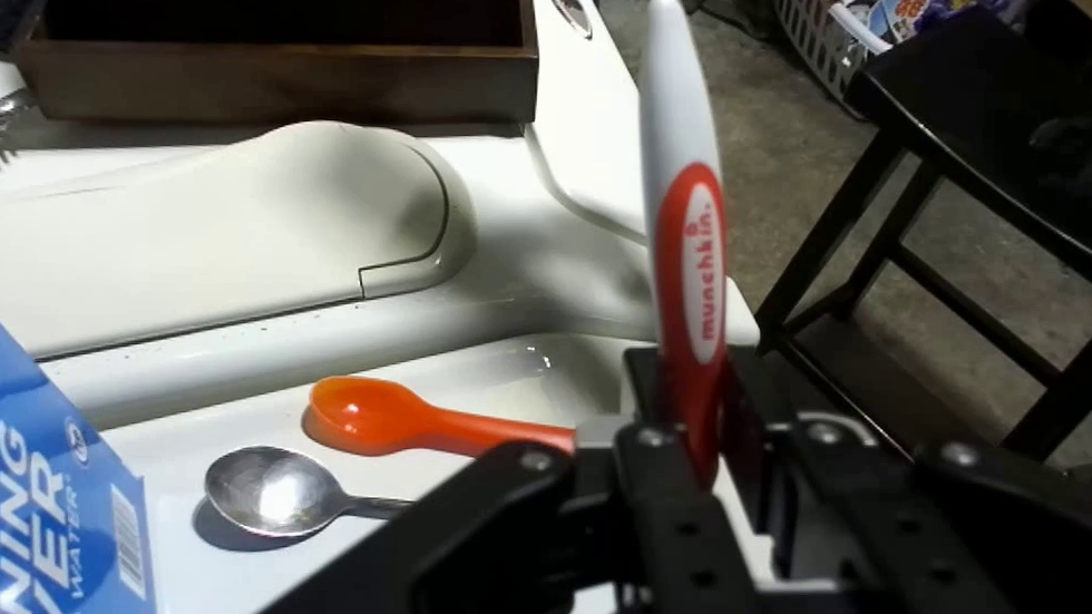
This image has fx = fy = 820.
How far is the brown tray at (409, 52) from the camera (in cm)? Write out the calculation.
Actual size ≈ 28.8 cm
Edges: (32, 9), (532, 9)
Apparent size = 532 − 32 = 500 px
Distance from the camera = focal length × actual size / apparent size = 820 × 28.8 / 500 = 47.2 cm
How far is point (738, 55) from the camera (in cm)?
219.5
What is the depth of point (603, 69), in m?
0.653
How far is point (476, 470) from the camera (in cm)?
11.7
